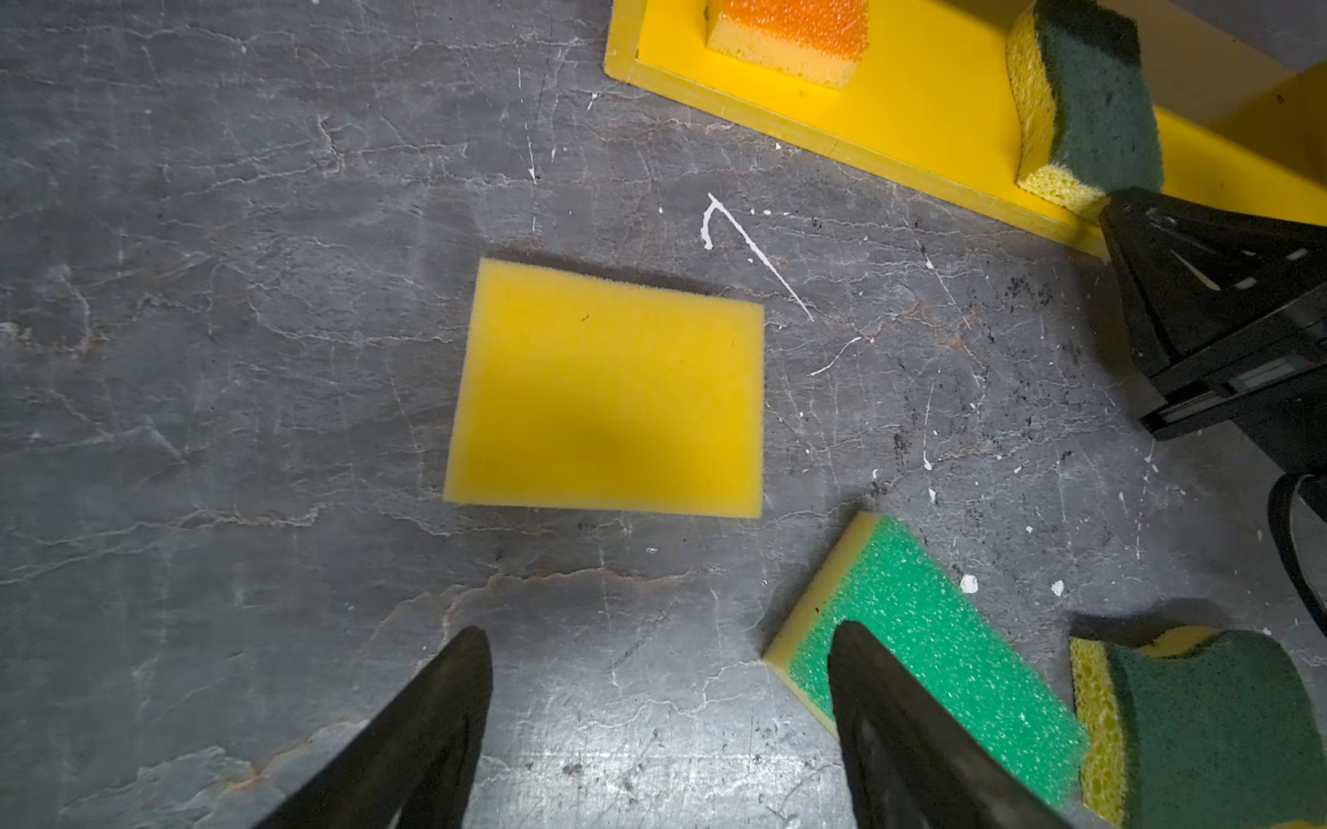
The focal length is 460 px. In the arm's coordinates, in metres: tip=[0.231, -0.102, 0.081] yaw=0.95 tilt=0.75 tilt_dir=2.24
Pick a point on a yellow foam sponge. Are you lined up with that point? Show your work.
Yellow foam sponge: pixel (610, 404)
Spot straight below the gripper: (604, 604)
Error right in the image ≈ -0.004 m
Error up in the image ≈ 0.060 m
Image right, in the arm's axes = (cos(yaw), sin(yaw)) = (cos(0.95), sin(0.95)) = (0.582, 0.813)
Image up, in the arm's axes = (-sin(yaw), cos(yaw)) = (-0.813, 0.582)
Move = error right * image right + error up * image up = -0.004 * (0.582, 0.813) + 0.060 * (-0.813, 0.582) = (-0.051, 0.032) m
Goal = tip + move = (0.231, -0.102) + (-0.051, 0.032) = (0.180, -0.070) m
Distance to move = sqrt((-0.051)^2 + 0.032^2) = 0.060 m
Lined up (within 0.02 m)? 0.060 >= 0.02, so no
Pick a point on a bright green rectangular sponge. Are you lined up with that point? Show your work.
Bright green rectangular sponge: pixel (882, 585)
Spot straight below the gripper: (604, 604)
Error right in the image ≈ 0.099 m
Error up in the image ≈ 0.004 m
Image right, in the arm's axes = (cos(yaw), sin(yaw)) = (cos(0.95), sin(0.95)) = (0.582, 0.813)
Image up, in the arm's axes = (-sin(yaw), cos(yaw)) = (-0.813, 0.582)
Move = error right * image right + error up * image up = 0.099 * (0.582, 0.813) + 0.004 * (-0.813, 0.582) = (0.054, 0.083) m
Goal = tip + move = (0.231, -0.102) + (0.054, 0.083) = (0.285, -0.019) m
Distance to move = sqrt(0.054^2 + 0.083^2) = 0.099 m
Lined up (within 0.02 m)? 0.099 >= 0.02, so no
